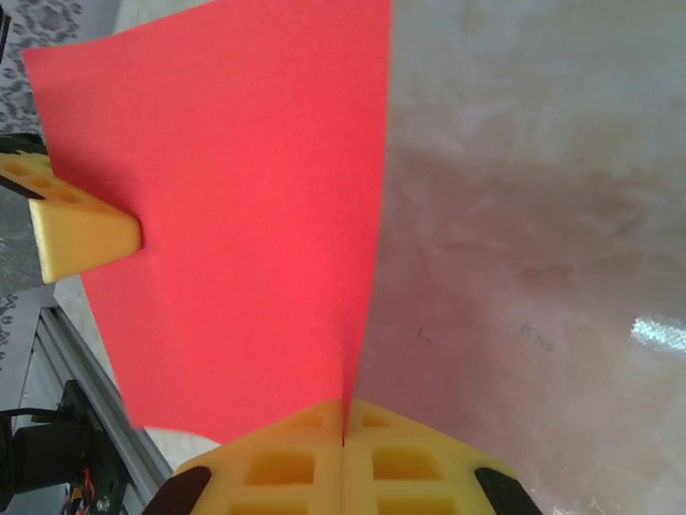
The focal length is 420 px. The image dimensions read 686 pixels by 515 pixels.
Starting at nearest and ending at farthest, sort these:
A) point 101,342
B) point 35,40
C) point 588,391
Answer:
point 588,391
point 101,342
point 35,40

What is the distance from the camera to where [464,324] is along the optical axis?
0.192m

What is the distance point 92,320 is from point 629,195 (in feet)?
1.738

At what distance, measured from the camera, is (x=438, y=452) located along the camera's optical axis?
2.66 inches

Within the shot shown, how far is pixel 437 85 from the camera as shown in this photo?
0.719ft

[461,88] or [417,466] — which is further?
[461,88]

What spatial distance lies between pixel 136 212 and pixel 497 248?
0.519 ft

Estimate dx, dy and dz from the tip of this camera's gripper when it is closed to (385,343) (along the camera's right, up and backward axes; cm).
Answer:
(2.1, -0.7, -12.6)

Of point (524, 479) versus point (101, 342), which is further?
point (101, 342)

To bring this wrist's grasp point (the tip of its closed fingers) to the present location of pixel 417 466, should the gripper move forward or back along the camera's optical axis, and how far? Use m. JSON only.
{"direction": "back", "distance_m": 0.022}

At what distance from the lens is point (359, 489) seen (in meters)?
0.058

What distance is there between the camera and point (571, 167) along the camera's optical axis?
17.1cm

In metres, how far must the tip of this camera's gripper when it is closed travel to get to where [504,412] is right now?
0.110

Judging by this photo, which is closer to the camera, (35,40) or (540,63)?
(540,63)

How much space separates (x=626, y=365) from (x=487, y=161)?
102 mm

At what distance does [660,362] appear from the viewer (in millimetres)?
144

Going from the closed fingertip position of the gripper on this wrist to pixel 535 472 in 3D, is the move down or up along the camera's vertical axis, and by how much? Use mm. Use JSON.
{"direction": "down", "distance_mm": 48}

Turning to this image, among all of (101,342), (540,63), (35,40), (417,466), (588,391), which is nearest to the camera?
(417,466)

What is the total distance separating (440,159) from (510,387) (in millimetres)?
113

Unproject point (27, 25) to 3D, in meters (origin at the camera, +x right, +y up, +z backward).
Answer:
(-0.421, 0.315, -0.557)

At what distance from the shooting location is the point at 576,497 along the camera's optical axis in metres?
0.155

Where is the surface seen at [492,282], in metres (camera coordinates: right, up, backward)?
(0.066, -0.009, -0.187)

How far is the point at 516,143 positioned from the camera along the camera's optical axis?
188 millimetres

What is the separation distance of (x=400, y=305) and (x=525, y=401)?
73mm

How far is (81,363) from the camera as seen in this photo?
0.498 metres

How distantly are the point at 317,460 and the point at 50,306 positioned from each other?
0.720 metres

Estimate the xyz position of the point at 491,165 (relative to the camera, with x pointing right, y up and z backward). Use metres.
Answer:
(0.068, 0.044, -0.194)
